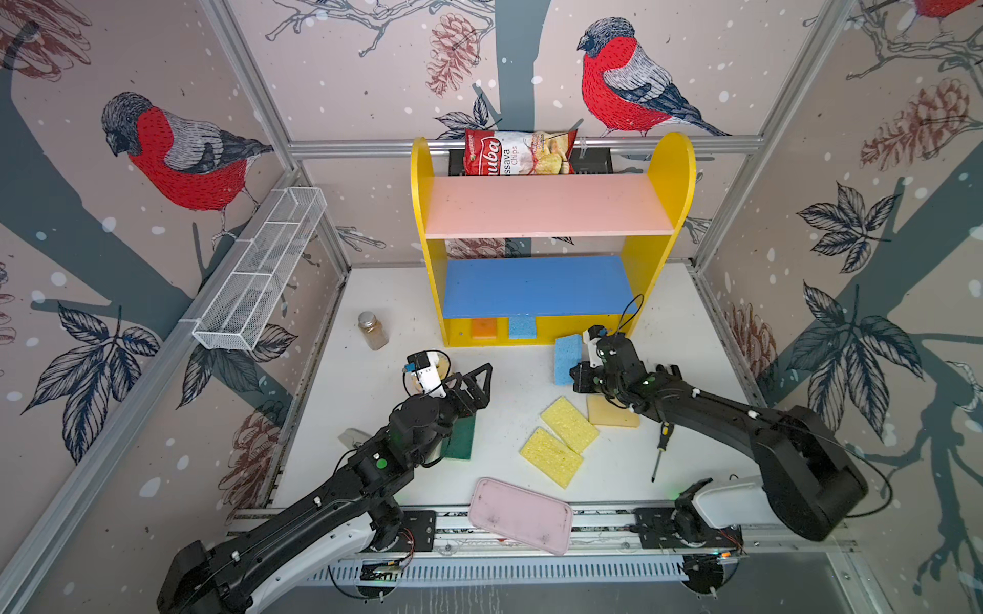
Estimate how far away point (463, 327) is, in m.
1.06
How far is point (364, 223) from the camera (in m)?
1.19
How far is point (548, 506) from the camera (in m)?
0.75
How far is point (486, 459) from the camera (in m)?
0.84
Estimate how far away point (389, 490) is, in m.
0.56
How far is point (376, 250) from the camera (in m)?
1.23
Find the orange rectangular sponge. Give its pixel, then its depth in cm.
(483, 329), 104.5 cm
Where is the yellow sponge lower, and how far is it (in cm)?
(555, 459), 82.7 cm
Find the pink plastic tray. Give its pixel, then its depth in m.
(495, 507), 0.752 m
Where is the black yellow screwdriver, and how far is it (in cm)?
(666, 431), 85.8 cm
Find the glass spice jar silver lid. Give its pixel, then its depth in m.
(376, 334), 0.983 m
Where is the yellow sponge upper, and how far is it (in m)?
(564, 418), 0.888 m
